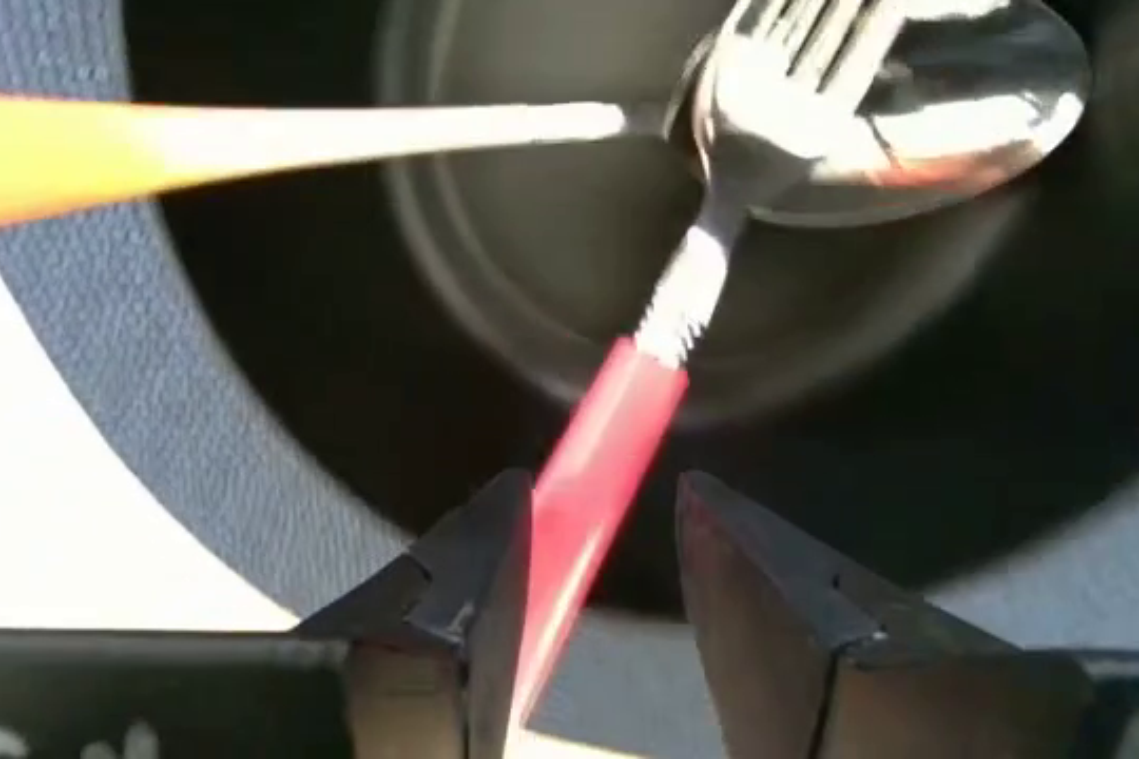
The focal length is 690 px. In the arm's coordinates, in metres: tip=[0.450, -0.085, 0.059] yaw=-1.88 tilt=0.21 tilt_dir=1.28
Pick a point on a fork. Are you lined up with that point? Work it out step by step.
Fork: pixel (591, 473)
Going straight down, the gripper lands at: (605, 504)
Gap right in the image ≈ -0.001 m
Gap up in the image ≈ 0.009 m
Image right, in the arm's axes = (cos(yaw), sin(yaw)) = (cos(-1.88), sin(-1.88)) = (-0.304, -0.953)
Image up, in the arm's axes = (-sin(yaw), cos(yaw)) = (0.953, -0.304)
Move = gap right · image right + gap up · image up = -0.001 · (-0.304, -0.953) + 0.009 · (0.953, -0.304) = (0.009, -0.002) m
New position = tip + move = (0.450, -0.085) + (0.009, -0.002) = (0.459, -0.087) m
Length of the move = √(0.009² + (-0.002)²) = 0.009 m
Lined up (within 0.02 m)? 0.009 < 0.02, so yes
